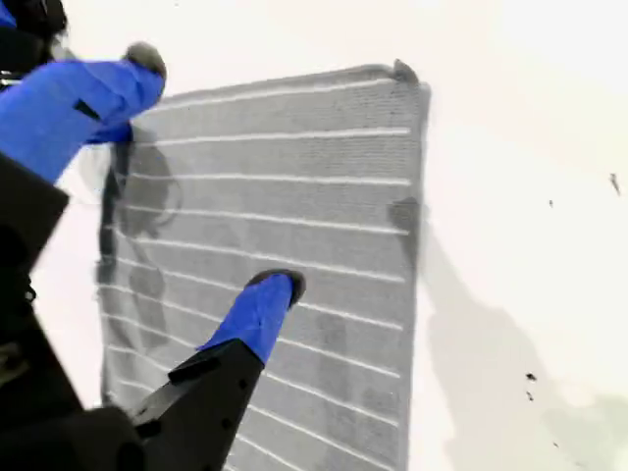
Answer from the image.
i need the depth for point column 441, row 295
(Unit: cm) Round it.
about 21 centimetres

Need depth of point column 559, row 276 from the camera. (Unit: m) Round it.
about 0.18 metres

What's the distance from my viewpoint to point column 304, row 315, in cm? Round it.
about 25 centimetres

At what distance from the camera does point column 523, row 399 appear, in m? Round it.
about 0.19 metres

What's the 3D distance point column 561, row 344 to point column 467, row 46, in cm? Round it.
about 14 centimetres

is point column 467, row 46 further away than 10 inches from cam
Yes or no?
no

